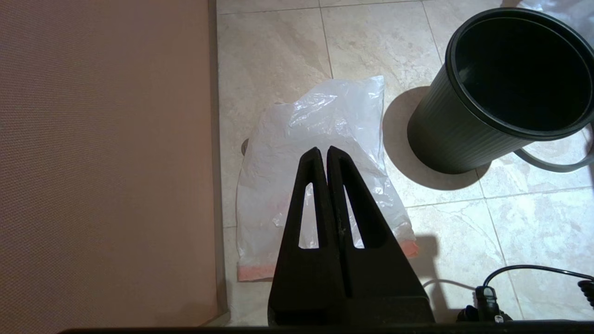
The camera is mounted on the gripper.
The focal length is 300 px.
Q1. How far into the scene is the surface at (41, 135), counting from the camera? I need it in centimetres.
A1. Depth: 21.2 centimetres.

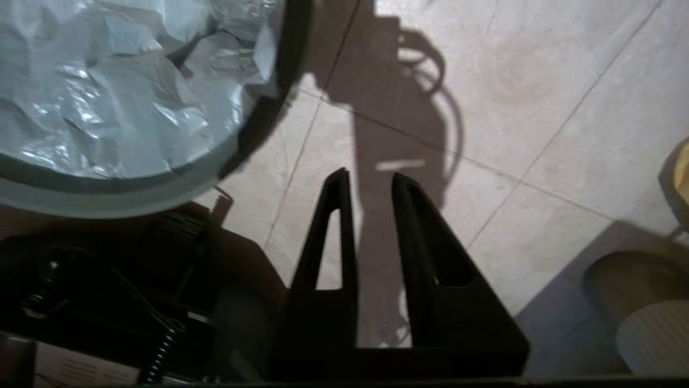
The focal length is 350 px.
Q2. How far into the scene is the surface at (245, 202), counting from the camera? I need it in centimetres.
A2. Depth: 52.5 centimetres.

